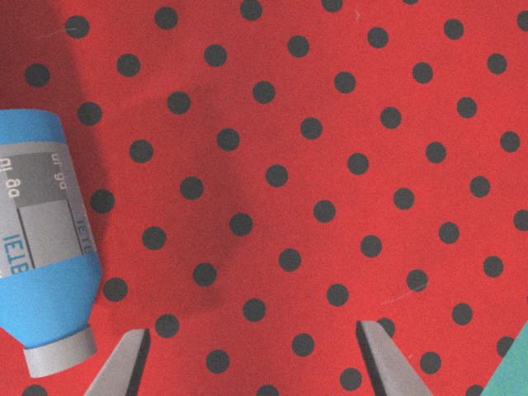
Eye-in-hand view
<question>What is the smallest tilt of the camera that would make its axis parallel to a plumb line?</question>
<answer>7 deg</answer>
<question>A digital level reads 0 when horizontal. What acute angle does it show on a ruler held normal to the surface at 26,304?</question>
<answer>61 deg</answer>
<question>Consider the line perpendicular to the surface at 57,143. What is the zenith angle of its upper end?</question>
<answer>75 deg</answer>
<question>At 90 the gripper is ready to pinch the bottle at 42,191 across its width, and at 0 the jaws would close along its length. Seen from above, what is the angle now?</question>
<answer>76 deg</answer>
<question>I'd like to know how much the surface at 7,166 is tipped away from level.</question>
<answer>21 deg</answer>
